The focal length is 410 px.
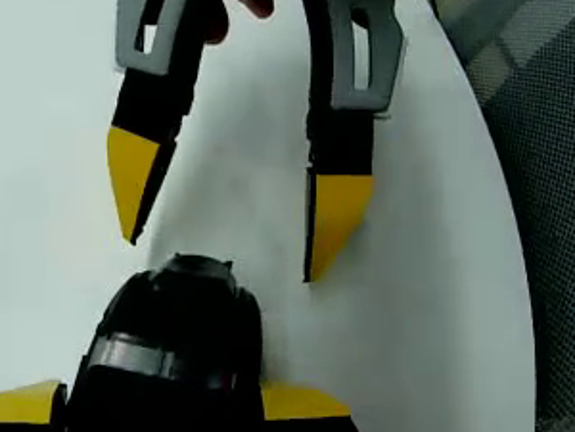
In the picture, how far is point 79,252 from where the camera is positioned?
179mm

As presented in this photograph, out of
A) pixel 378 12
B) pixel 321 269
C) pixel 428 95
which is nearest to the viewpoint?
pixel 378 12

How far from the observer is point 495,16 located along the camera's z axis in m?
0.315

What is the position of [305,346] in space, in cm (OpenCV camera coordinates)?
(1.0, 5.9, 18.0)

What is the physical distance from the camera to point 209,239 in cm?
19.6

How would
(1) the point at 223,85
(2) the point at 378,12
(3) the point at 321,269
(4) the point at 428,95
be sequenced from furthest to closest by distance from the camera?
(4) the point at 428,95, (1) the point at 223,85, (3) the point at 321,269, (2) the point at 378,12

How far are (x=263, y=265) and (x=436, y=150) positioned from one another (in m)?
0.140

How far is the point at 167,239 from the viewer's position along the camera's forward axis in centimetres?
19.2

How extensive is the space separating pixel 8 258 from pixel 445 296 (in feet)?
0.746

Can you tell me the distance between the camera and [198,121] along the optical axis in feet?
0.756

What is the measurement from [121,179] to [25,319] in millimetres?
84

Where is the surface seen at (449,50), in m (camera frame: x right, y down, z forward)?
(0.149, -0.136, 0.317)

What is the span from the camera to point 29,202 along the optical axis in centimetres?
18.5

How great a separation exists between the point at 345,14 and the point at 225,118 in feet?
0.402

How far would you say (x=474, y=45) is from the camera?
1.136 feet

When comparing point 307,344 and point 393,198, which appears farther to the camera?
point 393,198

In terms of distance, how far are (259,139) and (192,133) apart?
0.127 ft

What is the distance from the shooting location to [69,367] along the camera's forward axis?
0.500 ft

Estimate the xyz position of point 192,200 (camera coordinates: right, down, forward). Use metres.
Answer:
(-0.049, -0.008, 0.205)

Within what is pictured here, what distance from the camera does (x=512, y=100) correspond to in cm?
27.7

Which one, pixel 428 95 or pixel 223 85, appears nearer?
pixel 223 85

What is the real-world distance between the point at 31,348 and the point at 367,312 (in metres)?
0.158

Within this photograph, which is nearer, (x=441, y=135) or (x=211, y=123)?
(x=211, y=123)
